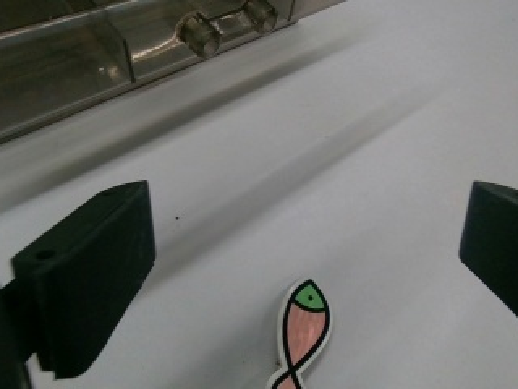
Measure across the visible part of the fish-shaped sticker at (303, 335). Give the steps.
True span ~ 2.1 cm
Edge pixels: (278, 331), (326, 340)
Apparent span = sqrt((326 - 278)**2 + (340 - 331)**2) = 49 px
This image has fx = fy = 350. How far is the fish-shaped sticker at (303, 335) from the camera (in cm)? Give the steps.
Depth = focal length * true span / apparent span = 350 * 2.1 / 49 = 15.0 cm
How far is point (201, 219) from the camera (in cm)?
17.2
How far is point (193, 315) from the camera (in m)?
0.151
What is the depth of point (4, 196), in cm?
16.1
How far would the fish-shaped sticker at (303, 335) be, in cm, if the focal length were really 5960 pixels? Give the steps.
Depth = focal length * true span / apparent span = 5960 * 2.1 / 49 = 255.4 cm
